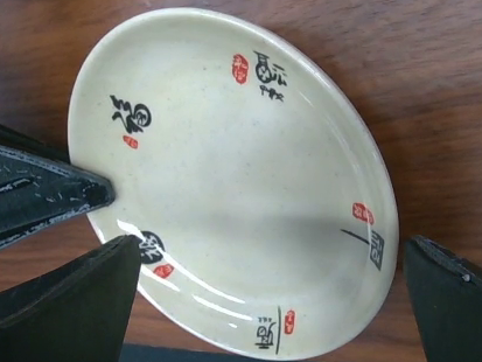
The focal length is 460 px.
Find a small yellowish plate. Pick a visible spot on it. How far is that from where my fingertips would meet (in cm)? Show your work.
Where the fingertips would meet: pixel (268, 246), depth: about 14.9 cm
Small yellowish plate: pixel (242, 172), depth: about 19.5 cm
Forward = object depth - fingertip depth = 19.5 - 14.9 = 4.6 cm
Right of the fingertips: about -1.2 cm
Down from the fingertips: about -2.6 cm
Straight-line distance = sqrt(forward^2 + right^2 + down^2) = sqrt(4.6^2 + (-1.2)^2 + (-2.6)^2) = 5.4 cm
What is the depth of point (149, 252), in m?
0.221
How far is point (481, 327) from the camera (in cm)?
9.4
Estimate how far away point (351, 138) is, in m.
0.155
